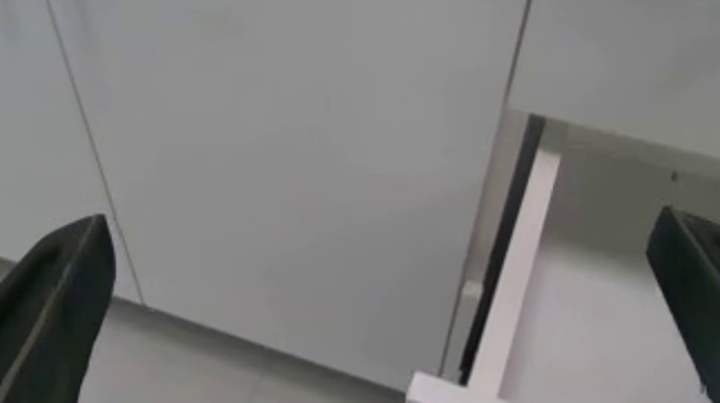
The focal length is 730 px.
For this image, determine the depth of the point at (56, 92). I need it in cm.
67.4cm.
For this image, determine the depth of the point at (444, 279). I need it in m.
0.675m.
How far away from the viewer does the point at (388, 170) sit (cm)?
60.8cm.
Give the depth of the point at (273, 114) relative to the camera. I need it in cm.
60.7cm.
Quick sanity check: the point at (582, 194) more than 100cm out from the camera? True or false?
False.
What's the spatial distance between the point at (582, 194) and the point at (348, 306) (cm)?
25.5cm.
